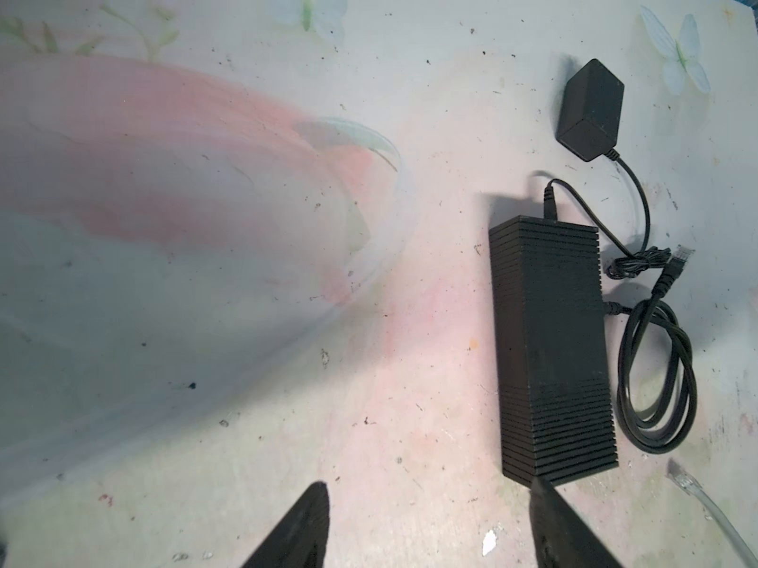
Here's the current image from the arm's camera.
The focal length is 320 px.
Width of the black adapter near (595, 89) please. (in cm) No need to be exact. Maybe 4 cm.
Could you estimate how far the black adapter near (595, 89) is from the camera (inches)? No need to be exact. Maybe 9 in.
